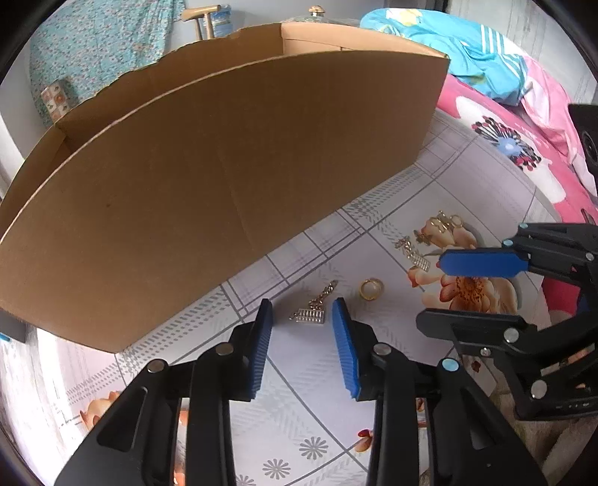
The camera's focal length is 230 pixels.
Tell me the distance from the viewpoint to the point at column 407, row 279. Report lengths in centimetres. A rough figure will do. 13 cm
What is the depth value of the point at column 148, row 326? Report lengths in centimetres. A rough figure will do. 11 cm
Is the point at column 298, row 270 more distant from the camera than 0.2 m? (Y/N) N
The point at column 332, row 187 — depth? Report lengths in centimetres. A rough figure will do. 13 cm
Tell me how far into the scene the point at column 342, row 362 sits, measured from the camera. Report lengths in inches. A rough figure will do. 3 in
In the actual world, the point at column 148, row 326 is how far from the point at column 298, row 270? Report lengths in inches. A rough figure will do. 4 in
